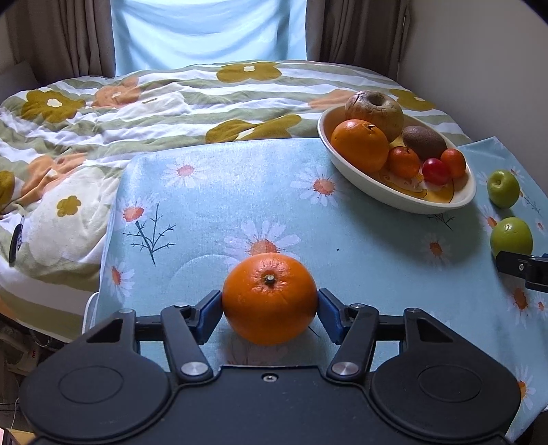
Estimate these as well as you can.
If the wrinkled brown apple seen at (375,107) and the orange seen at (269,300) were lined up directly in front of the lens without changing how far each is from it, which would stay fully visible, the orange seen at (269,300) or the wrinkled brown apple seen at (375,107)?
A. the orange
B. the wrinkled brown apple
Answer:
A
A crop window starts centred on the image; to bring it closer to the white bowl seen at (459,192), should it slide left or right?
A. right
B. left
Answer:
A
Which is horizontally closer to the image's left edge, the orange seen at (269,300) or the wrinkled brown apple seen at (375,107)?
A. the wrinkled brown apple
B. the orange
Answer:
B
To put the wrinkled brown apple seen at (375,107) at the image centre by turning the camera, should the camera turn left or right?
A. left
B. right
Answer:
B
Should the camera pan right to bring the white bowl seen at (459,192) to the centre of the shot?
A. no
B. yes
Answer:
B
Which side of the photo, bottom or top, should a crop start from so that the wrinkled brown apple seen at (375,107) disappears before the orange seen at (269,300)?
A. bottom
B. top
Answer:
B
